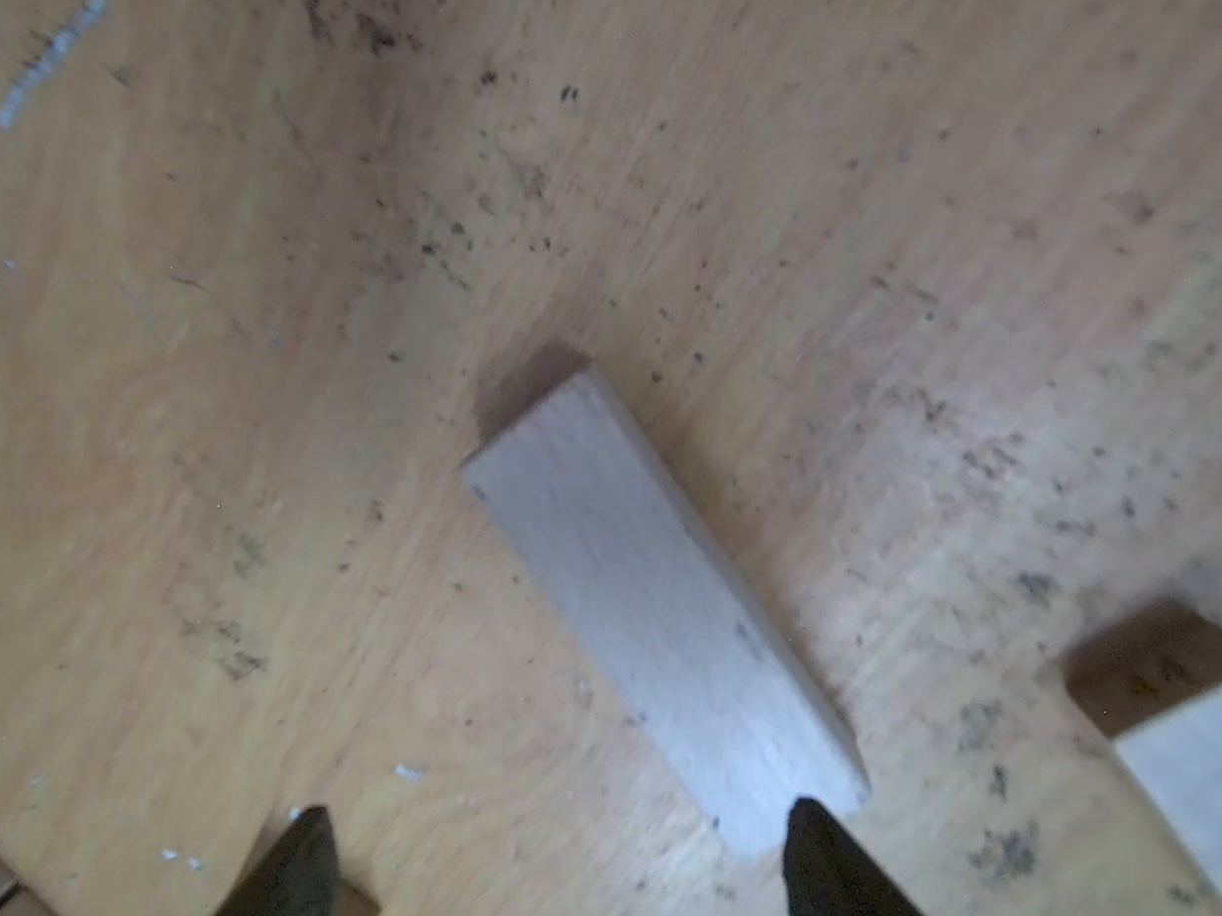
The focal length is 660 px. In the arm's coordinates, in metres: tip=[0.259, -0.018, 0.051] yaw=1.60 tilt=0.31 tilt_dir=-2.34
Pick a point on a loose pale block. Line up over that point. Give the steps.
Loose pale block: at (653, 612)
Where the gripper would land: (595, 672)
Gap right in the picture ≈ 0.012 m
Gap up in the picture ≈ 0.020 m
Picture right, in the arm's axes = (cos(yaw), sin(yaw)) = (cos(1.60), sin(1.60)) = (-0.029, 1.000)
Picture up, in the arm's axes = (-sin(yaw), cos(yaw)) = (-1.000, -0.029)
Move = gap right · picture right + gap up · picture up = 0.012 · (-0.029, 1.000) + 0.020 · (-1.000, -0.029) = (-0.020, 0.011) m
Target = tip + move = (0.259, -0.018) + (-0.020, 0.011) = (0.239, -0.007) m
Distance to move = √((-0.020)² + 0.011²) = 0.023 m
Lined up before the move (within 0.02 m)? 0.023 ≥ 0.02, so no
